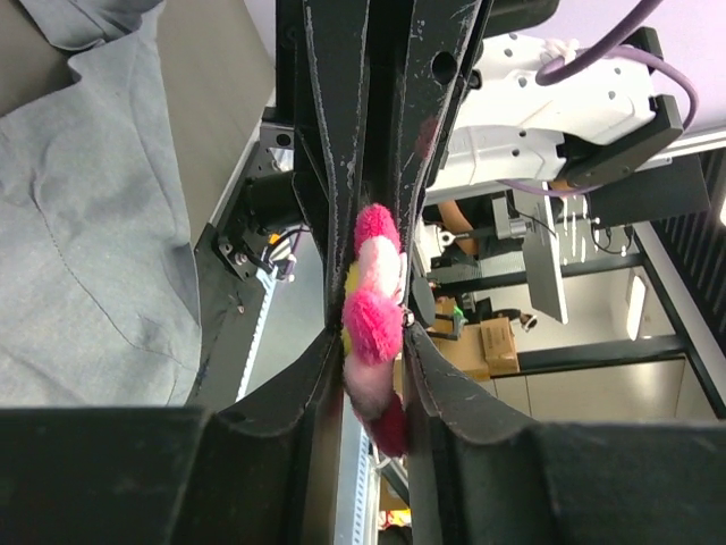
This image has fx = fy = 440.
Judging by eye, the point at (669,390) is 131.8 inches from the camera.
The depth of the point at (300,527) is 2.9 inches.
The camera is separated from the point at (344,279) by 5.1 inches.
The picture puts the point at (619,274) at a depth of 160.7 inches.
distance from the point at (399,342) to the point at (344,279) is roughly 1.2 inches
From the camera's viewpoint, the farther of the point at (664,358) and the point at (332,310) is the point at (664,358).
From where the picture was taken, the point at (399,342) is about 4.2 inches away.
